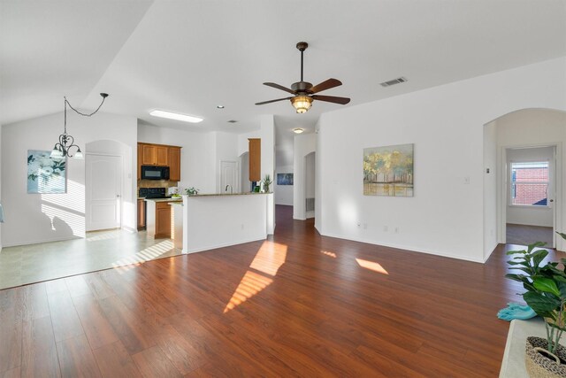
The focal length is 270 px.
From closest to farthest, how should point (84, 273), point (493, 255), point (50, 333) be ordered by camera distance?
point (50, 333), point (84, 273), point (493, 255)

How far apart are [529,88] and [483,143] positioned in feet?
3.01

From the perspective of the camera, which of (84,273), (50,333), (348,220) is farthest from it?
(348,220)

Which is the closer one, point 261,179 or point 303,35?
point 303,35

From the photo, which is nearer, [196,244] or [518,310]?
[518,310]

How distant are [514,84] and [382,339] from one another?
4266 millimetres

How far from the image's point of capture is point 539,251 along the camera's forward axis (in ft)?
4.37

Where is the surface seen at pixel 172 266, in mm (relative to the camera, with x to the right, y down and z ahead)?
(-1735, 1227, 4203)

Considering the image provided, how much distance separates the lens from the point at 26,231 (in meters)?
5.54

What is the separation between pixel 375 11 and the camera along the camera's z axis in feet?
8.85

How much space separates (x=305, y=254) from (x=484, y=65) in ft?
13.4

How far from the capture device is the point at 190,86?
4.70 meters

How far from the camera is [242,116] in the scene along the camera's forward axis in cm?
684

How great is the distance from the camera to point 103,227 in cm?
716

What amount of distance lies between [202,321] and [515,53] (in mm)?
5058

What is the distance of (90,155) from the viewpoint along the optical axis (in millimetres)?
6855

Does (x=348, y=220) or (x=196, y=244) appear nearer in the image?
(x=196, y=244)

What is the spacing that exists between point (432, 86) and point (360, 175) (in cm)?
215

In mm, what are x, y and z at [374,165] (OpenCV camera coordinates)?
(1937, -487, 5645)

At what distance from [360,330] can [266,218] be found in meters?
4.28

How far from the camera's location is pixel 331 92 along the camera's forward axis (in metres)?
5.05

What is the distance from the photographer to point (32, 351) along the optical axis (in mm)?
2098

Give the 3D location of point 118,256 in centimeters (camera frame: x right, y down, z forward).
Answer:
(-294, 120, 475)
